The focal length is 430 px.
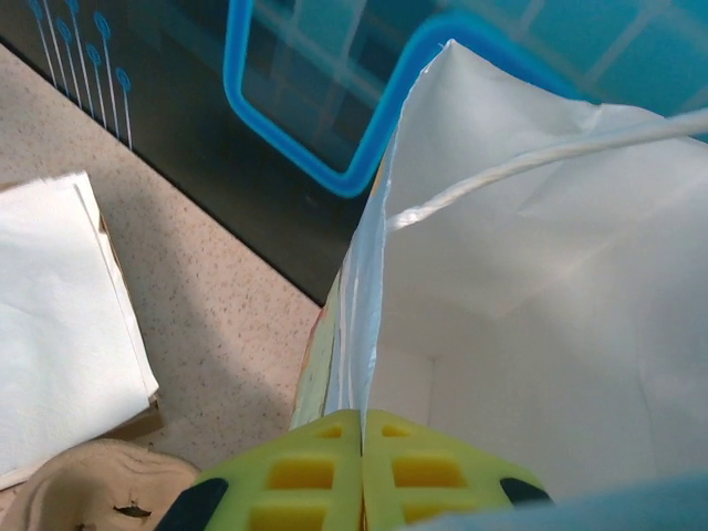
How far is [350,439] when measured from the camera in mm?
75

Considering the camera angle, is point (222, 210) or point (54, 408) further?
point (222, 210)

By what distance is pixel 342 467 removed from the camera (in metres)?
0.067

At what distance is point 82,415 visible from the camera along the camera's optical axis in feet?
0.936

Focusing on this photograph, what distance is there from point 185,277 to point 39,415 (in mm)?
158

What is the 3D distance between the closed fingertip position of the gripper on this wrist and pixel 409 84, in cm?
19.9

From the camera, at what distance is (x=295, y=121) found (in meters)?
0.299

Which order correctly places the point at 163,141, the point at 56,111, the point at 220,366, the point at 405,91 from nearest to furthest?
the point at 405,91 → the point at 220,366 → the point at 163,141 → the point at 56,111

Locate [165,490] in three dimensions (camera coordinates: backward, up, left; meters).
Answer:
(-0.252, -0.129, 0.112)

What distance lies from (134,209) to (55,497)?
10.33 inches

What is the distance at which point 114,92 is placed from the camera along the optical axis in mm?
402

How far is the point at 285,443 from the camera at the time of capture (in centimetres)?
7.4

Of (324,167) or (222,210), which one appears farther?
(222,210)

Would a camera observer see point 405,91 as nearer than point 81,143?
Yes

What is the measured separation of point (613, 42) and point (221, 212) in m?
0.348

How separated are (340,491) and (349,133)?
25.0 cm

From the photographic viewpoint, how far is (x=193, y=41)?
306 millimetres

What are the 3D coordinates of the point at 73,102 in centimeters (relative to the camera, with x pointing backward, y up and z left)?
(-45.5, 17.8, 30.0)

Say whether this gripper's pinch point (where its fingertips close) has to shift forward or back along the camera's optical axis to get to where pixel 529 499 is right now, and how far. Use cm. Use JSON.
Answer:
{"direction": "back", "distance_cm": 3.5}

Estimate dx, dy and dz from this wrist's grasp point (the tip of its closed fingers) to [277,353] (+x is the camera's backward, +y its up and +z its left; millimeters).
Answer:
(-301, -41, 73)

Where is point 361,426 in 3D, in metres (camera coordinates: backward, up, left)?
(-0.080, -0.029, -0.001)

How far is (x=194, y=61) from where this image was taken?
31.8 cm

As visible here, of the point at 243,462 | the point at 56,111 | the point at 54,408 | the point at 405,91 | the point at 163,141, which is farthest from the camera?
the point at 56,111

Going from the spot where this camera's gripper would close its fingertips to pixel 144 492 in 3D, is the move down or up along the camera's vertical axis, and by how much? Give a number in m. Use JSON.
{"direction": "down", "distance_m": 0.098}

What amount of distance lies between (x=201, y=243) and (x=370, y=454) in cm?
38.9

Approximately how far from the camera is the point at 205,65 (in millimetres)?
315

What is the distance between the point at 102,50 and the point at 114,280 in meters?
0.206
